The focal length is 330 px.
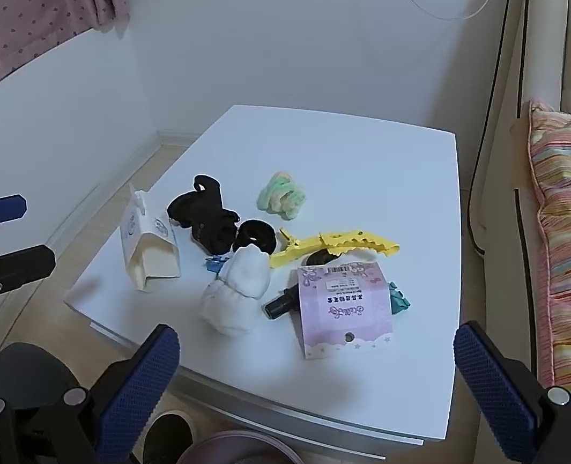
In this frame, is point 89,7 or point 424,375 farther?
point 89,7

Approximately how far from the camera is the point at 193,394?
0.360m

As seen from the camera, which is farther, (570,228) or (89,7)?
(89,7)

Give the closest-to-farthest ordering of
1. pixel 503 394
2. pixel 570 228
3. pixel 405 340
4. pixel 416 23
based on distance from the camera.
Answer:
pixel 503 394, pixel 405 340, pixel 570 228, pixel 416 23

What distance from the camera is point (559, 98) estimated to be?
0.470 meters

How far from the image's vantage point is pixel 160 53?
3.540 ft

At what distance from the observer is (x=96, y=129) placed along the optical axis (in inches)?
42.27

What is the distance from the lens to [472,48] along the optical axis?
700 millimetres

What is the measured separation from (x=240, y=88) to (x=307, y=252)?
98.2cm

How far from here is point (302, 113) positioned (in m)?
0.466

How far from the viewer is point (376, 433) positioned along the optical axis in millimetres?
209

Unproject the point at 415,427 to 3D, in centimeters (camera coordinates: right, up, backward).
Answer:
(8.2, -12.8, -17.6)

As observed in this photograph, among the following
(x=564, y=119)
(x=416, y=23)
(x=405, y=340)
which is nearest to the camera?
(x=405, y=340)

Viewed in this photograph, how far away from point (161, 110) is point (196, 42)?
38.8cm

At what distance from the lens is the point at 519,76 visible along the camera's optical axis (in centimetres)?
51.2

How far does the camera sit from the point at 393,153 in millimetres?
381

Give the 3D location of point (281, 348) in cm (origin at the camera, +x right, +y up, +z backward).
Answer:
(-0.4, -8.4, -22.8)

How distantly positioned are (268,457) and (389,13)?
1.094 meters

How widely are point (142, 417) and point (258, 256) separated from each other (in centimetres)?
16.7

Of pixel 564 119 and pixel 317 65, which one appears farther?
pixel 317 65

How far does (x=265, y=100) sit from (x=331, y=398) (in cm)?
105.9

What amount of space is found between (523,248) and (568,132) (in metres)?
0.237

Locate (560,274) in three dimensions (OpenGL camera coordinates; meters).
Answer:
(0.373, -0.059, -0.333)
